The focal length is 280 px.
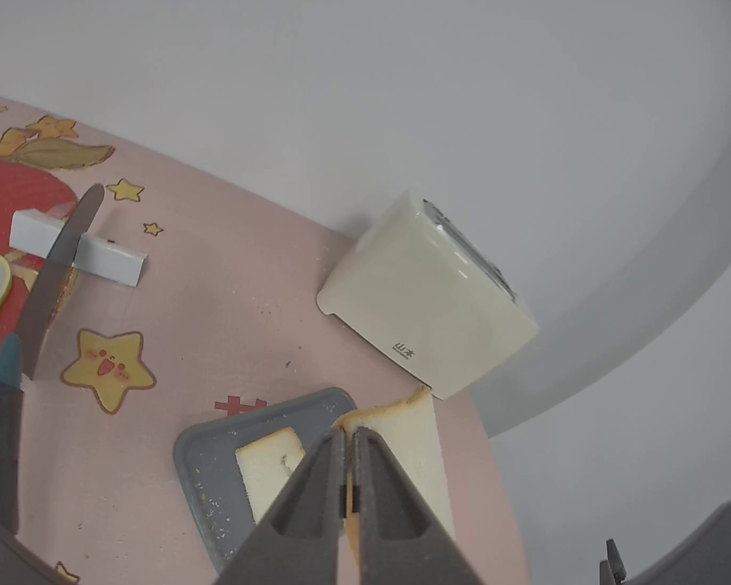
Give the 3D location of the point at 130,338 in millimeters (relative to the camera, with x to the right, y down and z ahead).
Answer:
(-156, 31, 148)

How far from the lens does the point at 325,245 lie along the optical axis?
39.3 centimetres

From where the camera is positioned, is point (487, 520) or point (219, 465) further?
point (487, 520)

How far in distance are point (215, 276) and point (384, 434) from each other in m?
0.207

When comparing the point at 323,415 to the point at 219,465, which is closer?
the point at 219,465

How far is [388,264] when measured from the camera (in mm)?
274

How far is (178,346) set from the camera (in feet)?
0.556

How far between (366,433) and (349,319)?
0.738ft

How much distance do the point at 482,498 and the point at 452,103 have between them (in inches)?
20.55

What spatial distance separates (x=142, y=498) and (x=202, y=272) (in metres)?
0.181

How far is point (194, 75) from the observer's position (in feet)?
0.817

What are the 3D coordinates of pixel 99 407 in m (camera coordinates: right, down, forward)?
(-0.151, 0.067, 0.111)

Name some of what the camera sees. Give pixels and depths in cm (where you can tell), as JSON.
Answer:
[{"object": "held bread", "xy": [411, 455], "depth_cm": 9.7}, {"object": "knife", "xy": [56, 271]}]

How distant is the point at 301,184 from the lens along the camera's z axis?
1.311ft

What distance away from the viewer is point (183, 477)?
4.74 inches

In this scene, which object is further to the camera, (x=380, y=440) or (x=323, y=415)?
(x=323, y=415)

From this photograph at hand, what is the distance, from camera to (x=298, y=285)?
0.301m

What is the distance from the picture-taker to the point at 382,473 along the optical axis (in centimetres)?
6.7
